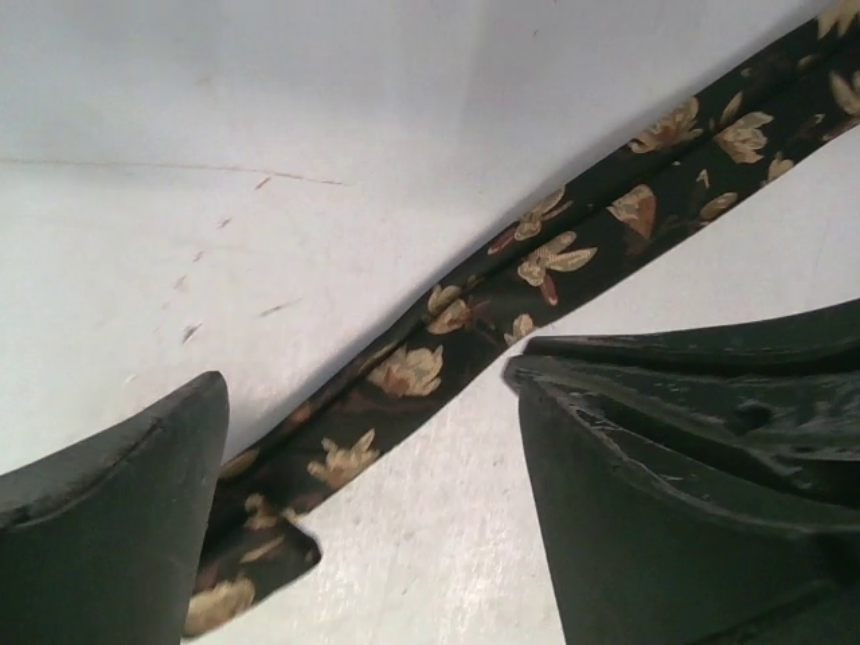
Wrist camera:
### Fingertips: closer than 400 mm to the fabric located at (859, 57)? Answer yes or no.
Yes

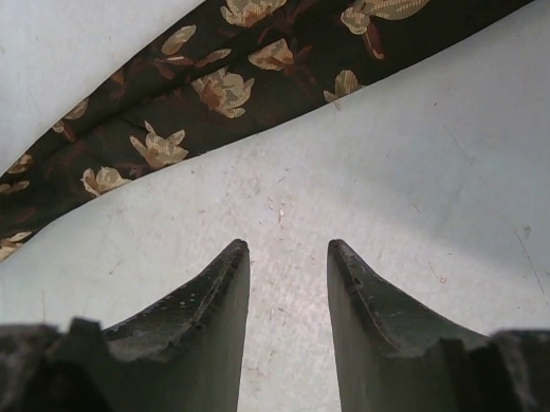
### Fingertips: closer than 70 mm to the fabric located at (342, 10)? Answer yes or no.
No

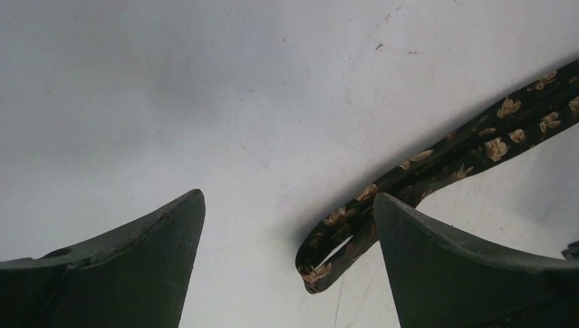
### Fingertips: closer than 200 mm to the fabric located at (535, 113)? Answer yes or no.
No

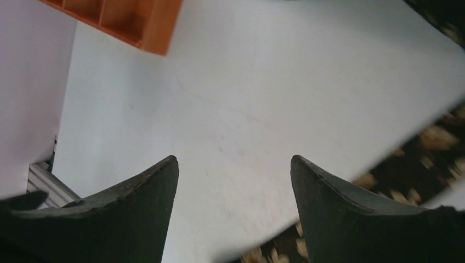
### Fingertips: closer than 90 mm to the fabric located at (421, 169)? Answer yes or no.
No

